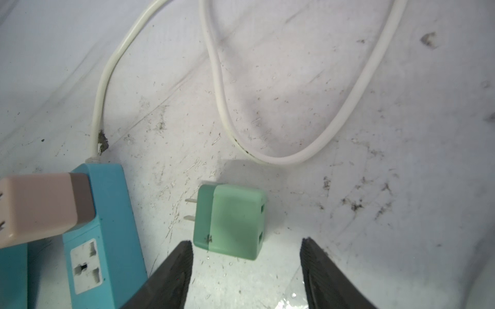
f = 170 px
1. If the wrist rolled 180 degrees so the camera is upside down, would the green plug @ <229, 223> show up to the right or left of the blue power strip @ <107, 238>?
left
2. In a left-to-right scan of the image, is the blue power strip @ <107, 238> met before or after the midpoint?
before
